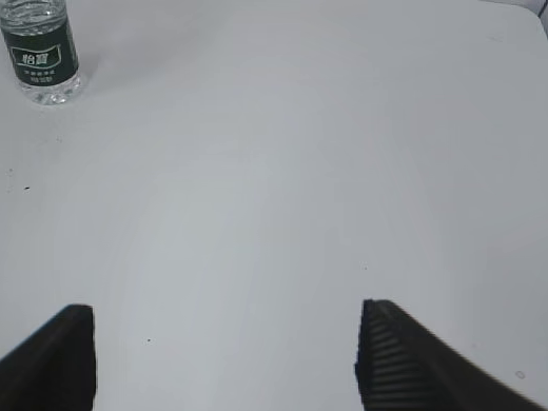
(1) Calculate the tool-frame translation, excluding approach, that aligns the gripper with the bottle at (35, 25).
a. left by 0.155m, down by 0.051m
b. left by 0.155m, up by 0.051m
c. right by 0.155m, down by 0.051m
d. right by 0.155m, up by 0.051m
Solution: b
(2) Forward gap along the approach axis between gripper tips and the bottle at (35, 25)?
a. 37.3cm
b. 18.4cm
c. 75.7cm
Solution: a
